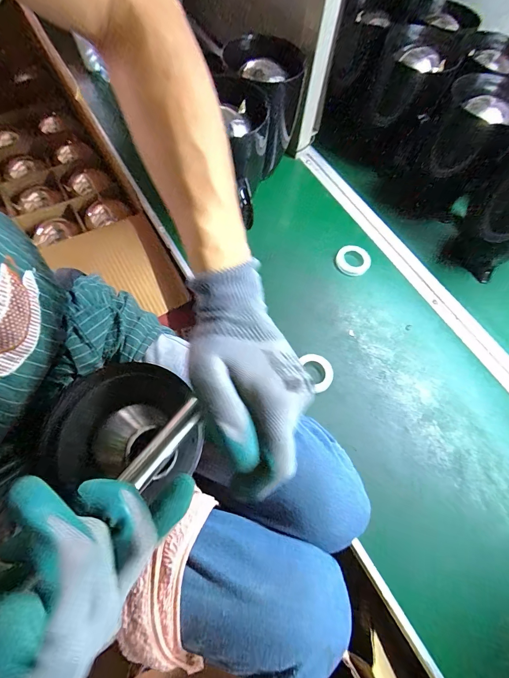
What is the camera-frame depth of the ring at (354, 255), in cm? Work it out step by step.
Edges: (333, 260), (371, 260)
True size parallel to the image plane ≈ 6.6 cm
Size in the image = 371 - 333 = 38 px
Focal length ≈ 320 px
Depth = focal length · true size / size in the image = 320 · 6.6 / 38 = 55.6 cm
